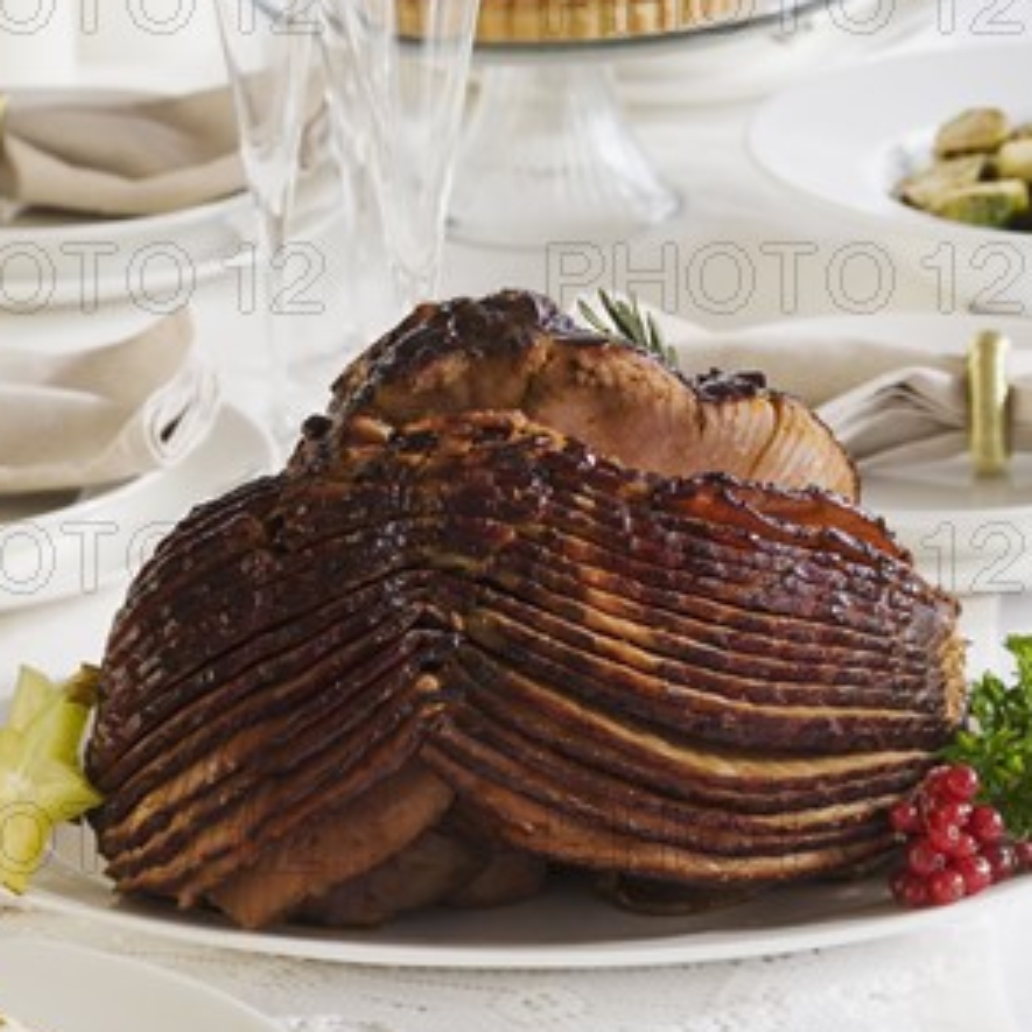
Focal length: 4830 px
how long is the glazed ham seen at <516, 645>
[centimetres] 26 cm
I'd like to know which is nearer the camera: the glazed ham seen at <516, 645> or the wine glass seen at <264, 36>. the glazed ham
